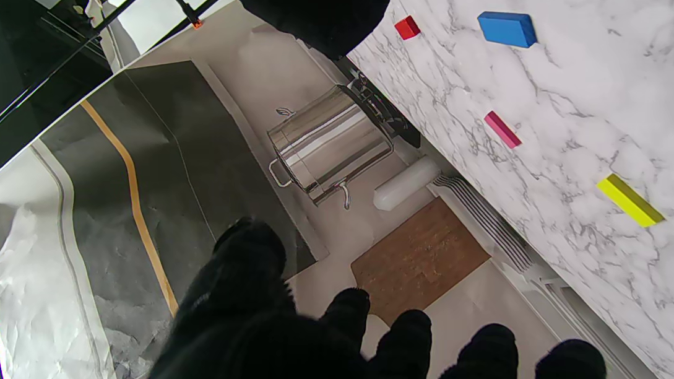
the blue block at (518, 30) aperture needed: 0.02m
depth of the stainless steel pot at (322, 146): 0.83m
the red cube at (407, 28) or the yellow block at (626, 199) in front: the yellow block
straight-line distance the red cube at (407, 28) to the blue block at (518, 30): 0.17m
